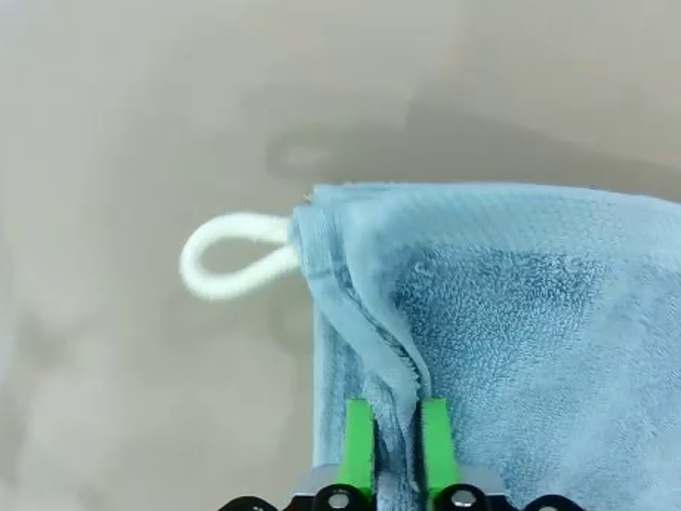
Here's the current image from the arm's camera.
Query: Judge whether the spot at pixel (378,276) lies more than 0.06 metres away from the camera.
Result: Yep.
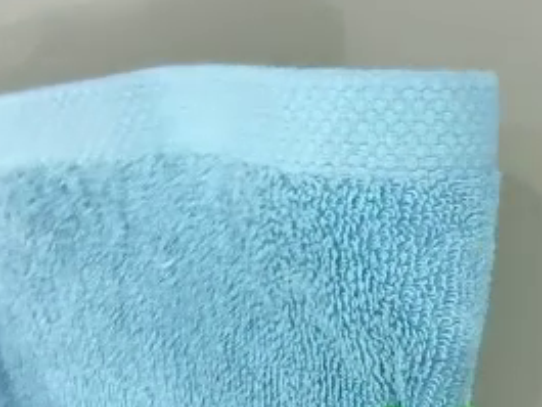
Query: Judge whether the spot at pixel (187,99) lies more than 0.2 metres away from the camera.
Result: Nope.
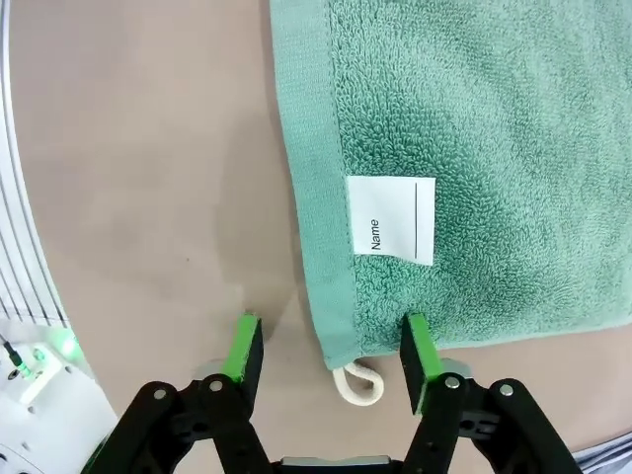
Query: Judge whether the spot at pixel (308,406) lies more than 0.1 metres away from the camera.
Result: Yep.
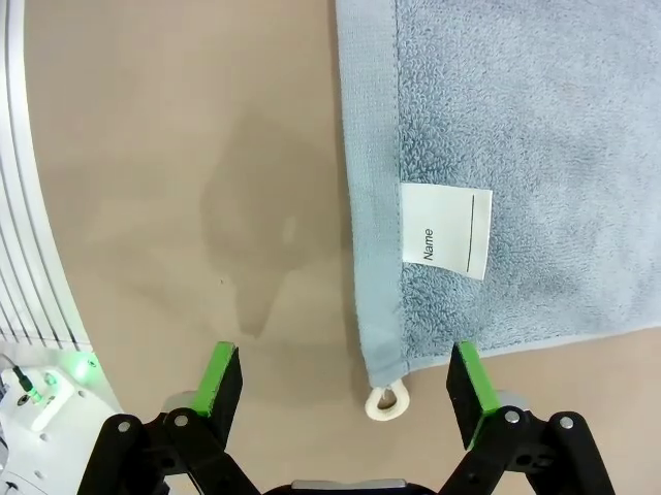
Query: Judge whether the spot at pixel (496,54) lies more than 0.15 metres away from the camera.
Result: Nope.
